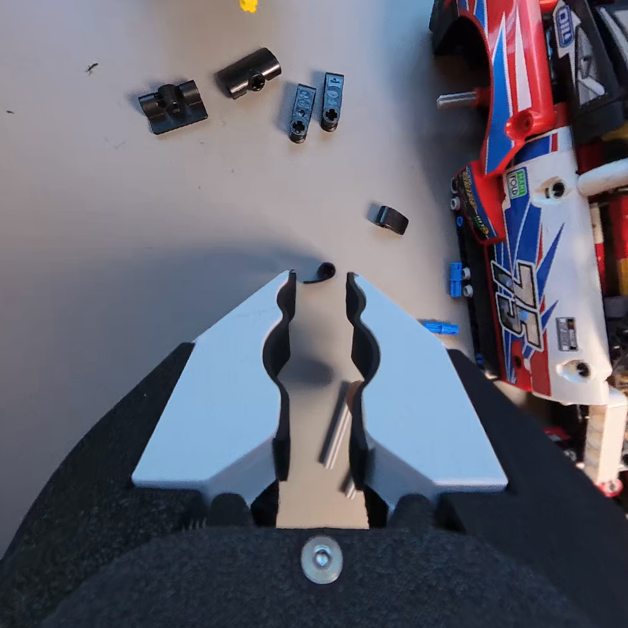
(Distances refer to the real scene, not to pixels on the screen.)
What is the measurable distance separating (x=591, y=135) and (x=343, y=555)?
13.5 centimetres

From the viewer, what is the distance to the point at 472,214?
15.1 cm

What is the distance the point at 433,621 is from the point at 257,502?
13.3 cm

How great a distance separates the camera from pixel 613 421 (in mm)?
127

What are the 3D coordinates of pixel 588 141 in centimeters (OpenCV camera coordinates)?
(9.0, -5.6, 11.3)

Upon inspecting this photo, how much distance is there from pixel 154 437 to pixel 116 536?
18 mm

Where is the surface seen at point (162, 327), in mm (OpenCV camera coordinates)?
(-66, 6, 158)

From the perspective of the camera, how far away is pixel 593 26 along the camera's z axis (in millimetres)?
103

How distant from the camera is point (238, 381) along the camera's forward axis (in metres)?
0.08

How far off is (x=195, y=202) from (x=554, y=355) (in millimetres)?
156

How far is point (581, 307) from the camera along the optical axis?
0.12 metres

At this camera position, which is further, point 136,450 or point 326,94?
point 326,94

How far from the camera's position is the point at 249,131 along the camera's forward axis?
0.16 metres

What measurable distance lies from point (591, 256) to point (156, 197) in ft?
0.56

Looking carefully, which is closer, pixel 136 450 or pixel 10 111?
pixel 136 450

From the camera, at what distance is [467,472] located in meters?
0.06

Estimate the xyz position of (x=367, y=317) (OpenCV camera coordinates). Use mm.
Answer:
(16, 1, 105)

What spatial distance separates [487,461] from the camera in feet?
0.22

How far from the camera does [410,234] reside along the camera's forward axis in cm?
16.3

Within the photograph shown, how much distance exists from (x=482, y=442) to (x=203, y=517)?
2.11 inches
